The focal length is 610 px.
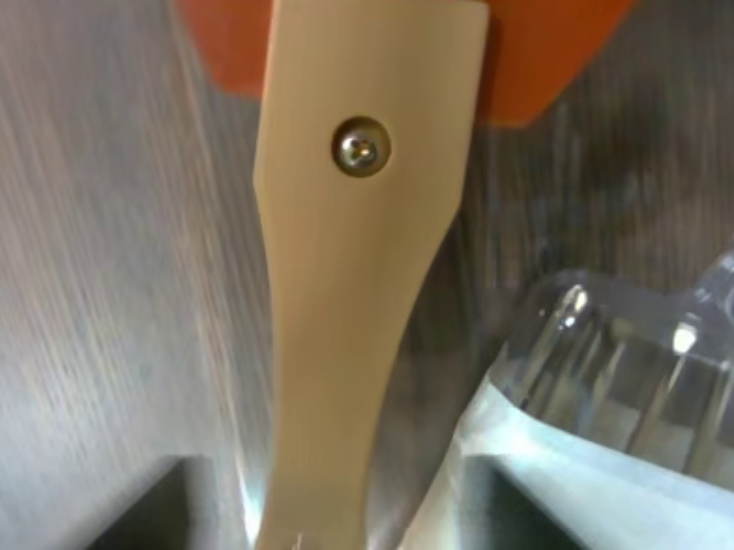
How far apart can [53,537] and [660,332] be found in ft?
0.56

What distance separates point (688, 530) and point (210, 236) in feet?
0.36

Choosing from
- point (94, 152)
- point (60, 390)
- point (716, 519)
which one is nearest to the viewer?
point (716, 519)

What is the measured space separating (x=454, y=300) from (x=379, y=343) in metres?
0.04

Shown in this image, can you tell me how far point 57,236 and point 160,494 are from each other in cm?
8.7

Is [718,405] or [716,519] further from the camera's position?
[718,405]

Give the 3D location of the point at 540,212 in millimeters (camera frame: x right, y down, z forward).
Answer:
(36, -13, 128)

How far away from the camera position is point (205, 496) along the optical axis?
16.1 cm

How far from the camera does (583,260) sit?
0.13m

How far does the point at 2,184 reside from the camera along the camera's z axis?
135 mm

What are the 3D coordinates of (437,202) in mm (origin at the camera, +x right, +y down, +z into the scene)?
(11, -12, 98)

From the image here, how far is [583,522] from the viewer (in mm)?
111

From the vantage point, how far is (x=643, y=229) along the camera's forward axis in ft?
0.42

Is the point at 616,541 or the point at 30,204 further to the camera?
the point at 30,204

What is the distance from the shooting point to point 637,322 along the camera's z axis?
13.5 cm

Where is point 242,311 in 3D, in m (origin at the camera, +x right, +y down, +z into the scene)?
(-0.029, 0.008, 0.141)

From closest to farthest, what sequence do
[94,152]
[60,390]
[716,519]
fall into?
[716,519], [94,152], [60,390]

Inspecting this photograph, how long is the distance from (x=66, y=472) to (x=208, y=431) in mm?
45

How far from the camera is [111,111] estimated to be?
0.13m

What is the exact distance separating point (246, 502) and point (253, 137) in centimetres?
9.5

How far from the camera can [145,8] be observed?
12.0cm

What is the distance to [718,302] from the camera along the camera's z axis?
0.13 meters
